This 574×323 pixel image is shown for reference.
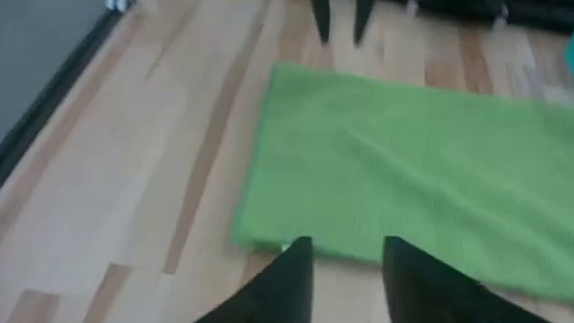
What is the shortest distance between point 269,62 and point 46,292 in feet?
0.891

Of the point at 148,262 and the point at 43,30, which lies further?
the point at 43,30

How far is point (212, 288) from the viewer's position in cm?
25.3

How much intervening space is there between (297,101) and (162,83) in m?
0.126

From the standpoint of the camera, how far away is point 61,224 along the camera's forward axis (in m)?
0.274

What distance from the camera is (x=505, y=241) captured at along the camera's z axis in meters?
0.285

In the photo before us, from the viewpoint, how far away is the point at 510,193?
31.4 cm

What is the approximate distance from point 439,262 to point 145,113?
0.310 m

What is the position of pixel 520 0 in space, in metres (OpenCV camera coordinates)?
(0.290, -0.199, 0.471)

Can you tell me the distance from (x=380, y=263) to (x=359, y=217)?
39mm

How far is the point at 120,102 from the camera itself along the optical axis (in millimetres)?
348

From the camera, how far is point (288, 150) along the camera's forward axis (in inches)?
12.80

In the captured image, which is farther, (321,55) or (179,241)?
(321,55)

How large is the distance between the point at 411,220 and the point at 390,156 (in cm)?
6.1

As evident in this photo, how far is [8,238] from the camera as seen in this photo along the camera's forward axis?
26.6cm

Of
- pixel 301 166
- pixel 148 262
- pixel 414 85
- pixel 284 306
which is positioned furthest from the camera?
pixel 414 85

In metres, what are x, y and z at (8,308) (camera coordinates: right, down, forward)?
(-0.169, 0.090, 0.239)

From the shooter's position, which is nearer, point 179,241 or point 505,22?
point 179,241

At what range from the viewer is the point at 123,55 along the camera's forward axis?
1.267 ft

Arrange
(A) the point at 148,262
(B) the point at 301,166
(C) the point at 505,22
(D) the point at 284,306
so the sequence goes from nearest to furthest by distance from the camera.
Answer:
(D) the point at 284,306 < (A) the point at 148,262 < (B) the point at 301,166 < (C) the point at 505,22

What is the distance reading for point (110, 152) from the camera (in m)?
0.315

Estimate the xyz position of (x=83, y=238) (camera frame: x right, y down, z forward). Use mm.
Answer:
(-140, 53, 269)

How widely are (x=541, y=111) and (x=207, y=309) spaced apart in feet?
1.207
